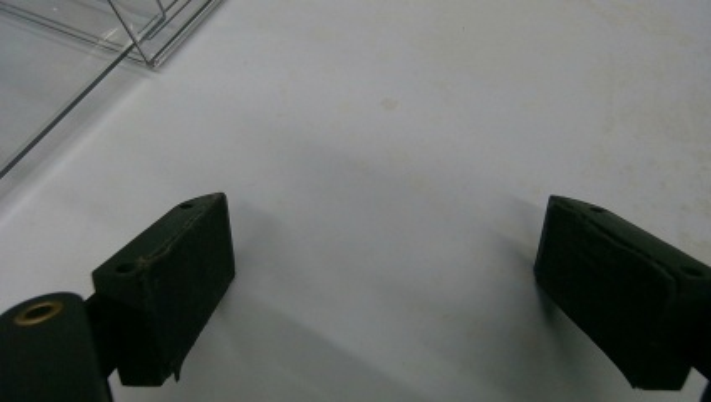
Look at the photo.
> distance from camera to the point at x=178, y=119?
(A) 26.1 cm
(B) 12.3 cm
(B) 12.3 cm
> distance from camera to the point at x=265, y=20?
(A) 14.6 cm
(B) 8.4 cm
(A) 14.6 cm
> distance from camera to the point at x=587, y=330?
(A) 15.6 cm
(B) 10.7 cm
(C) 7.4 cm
(C) 7.4 cm
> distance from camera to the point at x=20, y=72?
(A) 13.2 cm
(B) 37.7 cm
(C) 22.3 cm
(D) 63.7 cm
(A) 13.2 cm
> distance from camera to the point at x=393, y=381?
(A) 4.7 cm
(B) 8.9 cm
(B) 8.9 cm
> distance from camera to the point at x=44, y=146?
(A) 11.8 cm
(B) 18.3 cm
(A) 11.8 cm
